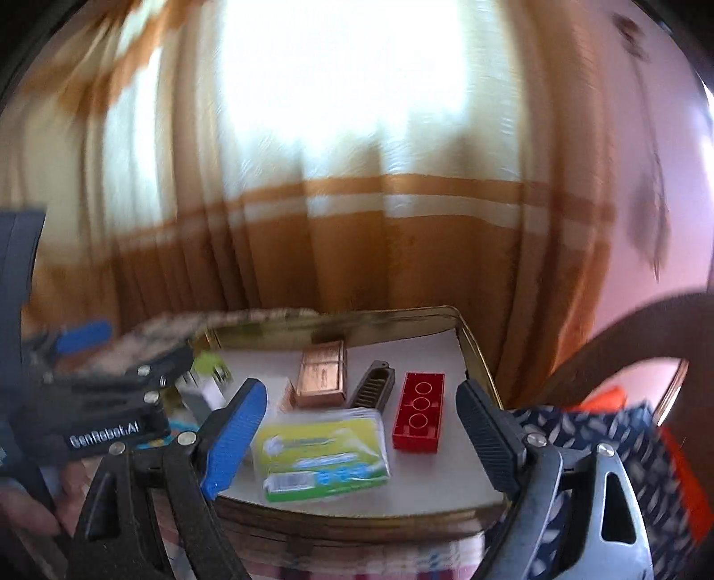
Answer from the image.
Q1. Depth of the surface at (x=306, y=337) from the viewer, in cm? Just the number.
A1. 29.5

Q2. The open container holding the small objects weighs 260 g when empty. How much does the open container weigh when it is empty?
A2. The container weighs 260 g when empty.

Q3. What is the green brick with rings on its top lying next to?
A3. The brick is red, not green; it's beside a dark ridged object.

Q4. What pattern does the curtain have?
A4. It has broad horizontal bands of orange-brown and cream.

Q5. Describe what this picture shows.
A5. A gripper is reaching toward an open container holding several small objects, on a cloth-covered surface in front of a curtained window.

